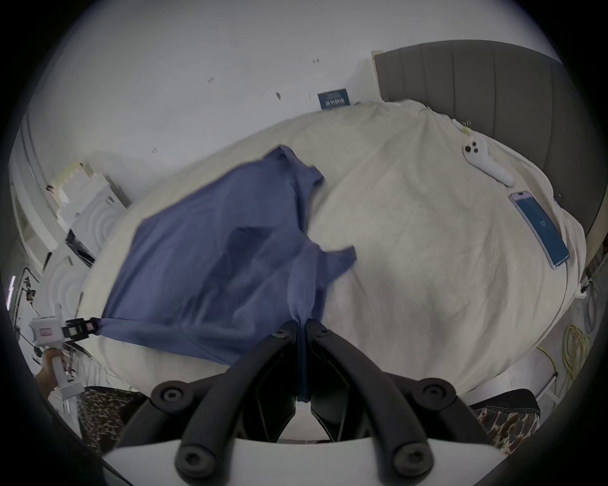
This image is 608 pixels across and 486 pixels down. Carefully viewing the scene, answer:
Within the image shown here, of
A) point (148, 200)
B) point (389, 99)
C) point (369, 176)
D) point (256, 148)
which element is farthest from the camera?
point (148, 200)

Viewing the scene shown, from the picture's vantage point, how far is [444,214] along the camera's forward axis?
18.9 cm

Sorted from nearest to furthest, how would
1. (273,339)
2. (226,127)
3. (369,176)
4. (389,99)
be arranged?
(273,339) < (369,176) < (389,99) < (226,127)

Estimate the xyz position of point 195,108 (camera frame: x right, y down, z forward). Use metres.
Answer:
(-0.682, -0.848, 0.778)

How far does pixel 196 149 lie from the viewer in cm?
97.9

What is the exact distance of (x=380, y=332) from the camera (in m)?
0.140

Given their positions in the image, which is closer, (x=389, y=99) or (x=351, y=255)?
(x=351, y=255)

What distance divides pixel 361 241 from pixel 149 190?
1736 mm

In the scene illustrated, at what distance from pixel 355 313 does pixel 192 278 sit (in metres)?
0.227

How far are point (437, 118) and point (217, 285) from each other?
66.3 centimetres

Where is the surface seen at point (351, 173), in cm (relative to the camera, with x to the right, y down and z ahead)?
(8.3, -12.3, 29.4)

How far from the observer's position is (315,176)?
0.299 metres

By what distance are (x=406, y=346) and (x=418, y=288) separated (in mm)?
58

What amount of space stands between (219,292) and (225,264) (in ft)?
0.144

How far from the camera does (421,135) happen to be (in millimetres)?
315

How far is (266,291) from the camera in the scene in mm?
188

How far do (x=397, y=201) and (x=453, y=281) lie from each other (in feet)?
0.440

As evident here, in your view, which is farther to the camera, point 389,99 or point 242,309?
point 389,99

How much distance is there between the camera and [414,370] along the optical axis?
10.8 cm

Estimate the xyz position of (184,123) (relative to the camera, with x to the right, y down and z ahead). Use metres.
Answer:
(-0.787, -0.788, 0.832)

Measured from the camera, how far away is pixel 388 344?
131 mm

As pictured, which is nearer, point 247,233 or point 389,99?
point 247,233

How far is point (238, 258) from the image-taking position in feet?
0.782
